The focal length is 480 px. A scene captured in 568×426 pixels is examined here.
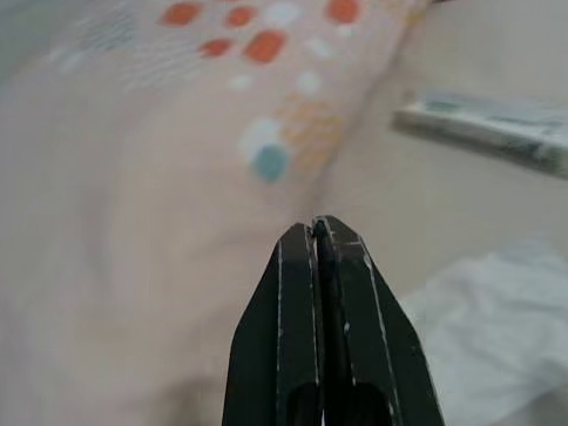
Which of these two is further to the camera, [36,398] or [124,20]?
[124,20]

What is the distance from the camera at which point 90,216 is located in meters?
0.264

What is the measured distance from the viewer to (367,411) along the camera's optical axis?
67 mm

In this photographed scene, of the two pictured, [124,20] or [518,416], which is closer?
[518,416]

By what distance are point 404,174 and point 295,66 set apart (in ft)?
0.420

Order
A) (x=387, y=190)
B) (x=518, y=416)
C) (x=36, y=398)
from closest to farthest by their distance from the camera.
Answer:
(x=36, y=398) < (x=518, y=416) < (x=387, y=190)

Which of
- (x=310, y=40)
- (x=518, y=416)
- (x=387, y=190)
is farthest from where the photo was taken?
(x=387, y=190)

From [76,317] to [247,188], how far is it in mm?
114

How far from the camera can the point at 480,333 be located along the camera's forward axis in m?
0.304

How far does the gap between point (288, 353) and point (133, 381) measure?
0.588ft

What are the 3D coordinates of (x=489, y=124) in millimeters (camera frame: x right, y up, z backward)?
(157, 67, -365)

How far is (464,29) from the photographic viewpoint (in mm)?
477

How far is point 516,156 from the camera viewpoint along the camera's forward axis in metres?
0.373

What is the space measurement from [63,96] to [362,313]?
324 mm

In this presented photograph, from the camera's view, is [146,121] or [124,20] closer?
[146,121]

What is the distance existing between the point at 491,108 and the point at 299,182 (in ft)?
0.577

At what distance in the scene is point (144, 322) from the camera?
0.238m

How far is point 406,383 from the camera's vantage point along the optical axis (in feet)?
0.222

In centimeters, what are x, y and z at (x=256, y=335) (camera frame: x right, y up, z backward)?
(-0.4, -1.9, -7.6)

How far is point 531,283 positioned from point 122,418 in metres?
0.256

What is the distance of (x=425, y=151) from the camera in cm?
39.5

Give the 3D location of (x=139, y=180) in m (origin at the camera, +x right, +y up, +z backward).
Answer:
(-0.083, 0.019, -0.274)

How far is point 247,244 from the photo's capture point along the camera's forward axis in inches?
10.97
